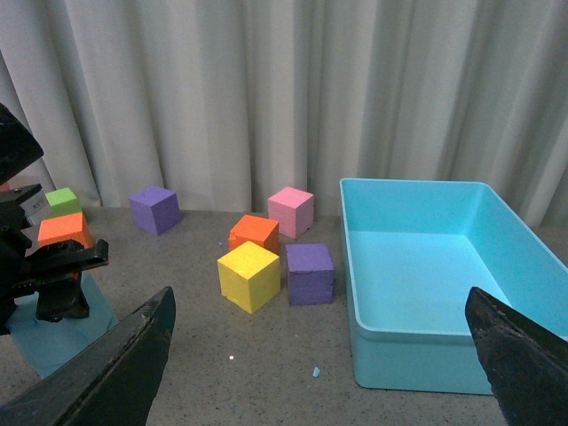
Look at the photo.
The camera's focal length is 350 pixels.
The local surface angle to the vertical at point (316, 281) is 2°.
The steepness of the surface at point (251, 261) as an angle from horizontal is 1°.
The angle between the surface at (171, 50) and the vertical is 3°.
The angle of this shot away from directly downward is 60°.
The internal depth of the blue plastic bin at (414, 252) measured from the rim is 97 mm.
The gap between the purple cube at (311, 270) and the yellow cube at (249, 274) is 11 mm.
